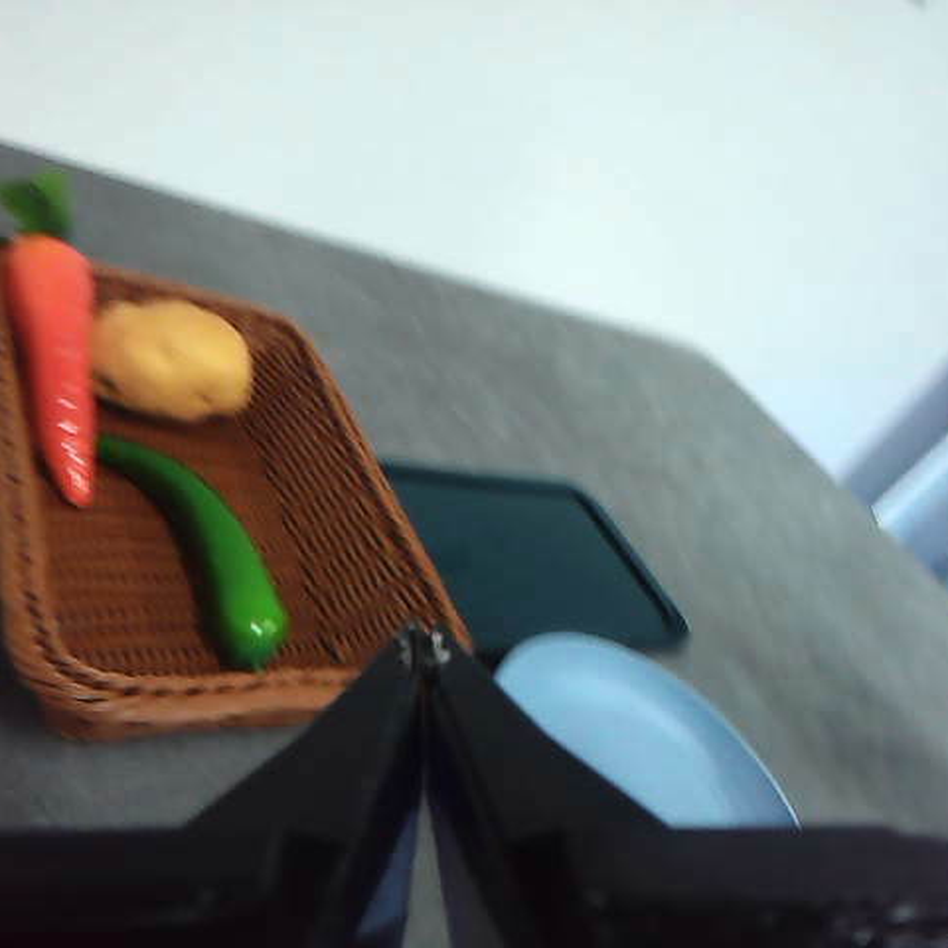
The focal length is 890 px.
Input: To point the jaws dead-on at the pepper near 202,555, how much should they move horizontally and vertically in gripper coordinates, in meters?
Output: The gripper should go 0.099 m left and 0.103 m down.
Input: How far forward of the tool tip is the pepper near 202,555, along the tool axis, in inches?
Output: Approx. 9.8 in.
